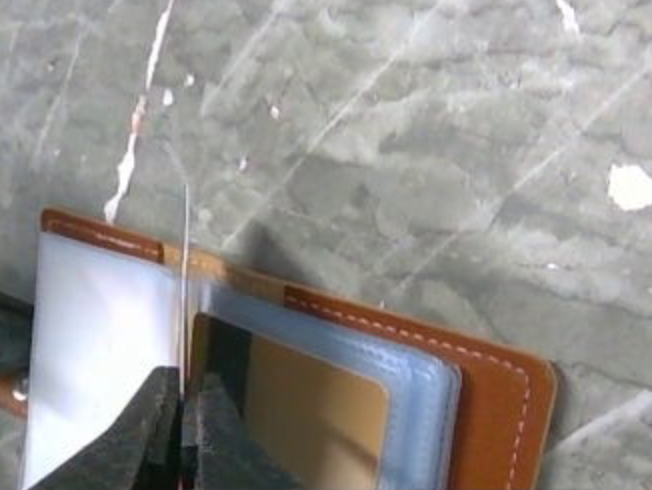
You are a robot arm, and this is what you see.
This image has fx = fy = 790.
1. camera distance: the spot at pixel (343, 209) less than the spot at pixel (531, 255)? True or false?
False.
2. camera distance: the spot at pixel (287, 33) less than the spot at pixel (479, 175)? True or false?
False.
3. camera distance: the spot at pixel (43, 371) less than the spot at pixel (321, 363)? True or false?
False.
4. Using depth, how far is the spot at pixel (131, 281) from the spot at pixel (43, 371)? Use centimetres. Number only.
4.4
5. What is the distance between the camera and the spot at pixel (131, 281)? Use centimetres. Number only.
20.1
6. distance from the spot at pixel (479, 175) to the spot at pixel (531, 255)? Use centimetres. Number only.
1.7
